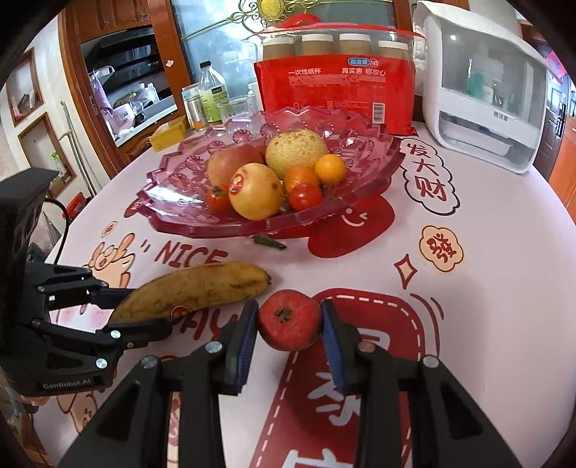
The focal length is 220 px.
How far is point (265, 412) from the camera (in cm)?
11.3
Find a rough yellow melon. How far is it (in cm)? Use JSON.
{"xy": [301, 147], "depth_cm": 21.4}
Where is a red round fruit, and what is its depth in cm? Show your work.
Position in the image: (305, 195)
Edge pixels: (288, 201), (321, 191)
Apparent size = sqrt((321 - 288)^2 + (201 - 191)^2) = 34 px
Actual size ≈ 3.1 cm
Distance = focal length * actual size / apparent size = 220 * 3.1 / 34 = 20.1 cm
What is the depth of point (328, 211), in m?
0.122
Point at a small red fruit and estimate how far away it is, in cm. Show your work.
Position in the image: (291, 317)
Edge pixels: (257, 317), (321, 323)
Apparent size = sqrt((321 - 257)^2 + (323 - 317)^2) = 64 px
Actual size ≈ 3.3 cm
Distance = focal length * actual size / apparent size = 220 * 3.3 / 64 = 11.3 cm
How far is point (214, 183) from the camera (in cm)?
22.7
